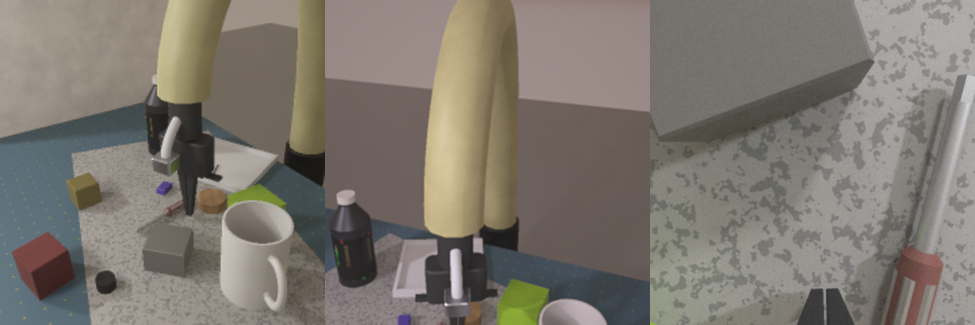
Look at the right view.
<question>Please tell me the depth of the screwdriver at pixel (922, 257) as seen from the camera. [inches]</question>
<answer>about 4.6 inches</answer>
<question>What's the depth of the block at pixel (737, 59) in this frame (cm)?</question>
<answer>about 8.6 centimetres</answer>
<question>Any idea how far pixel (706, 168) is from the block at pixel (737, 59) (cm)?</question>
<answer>about 5.9 centimetres</answer>
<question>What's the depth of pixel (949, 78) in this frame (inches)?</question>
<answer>about 5.0 inches</answer>
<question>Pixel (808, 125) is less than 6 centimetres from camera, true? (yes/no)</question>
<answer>no</answer>
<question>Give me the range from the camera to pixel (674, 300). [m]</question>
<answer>about 0.136 metres</answer>
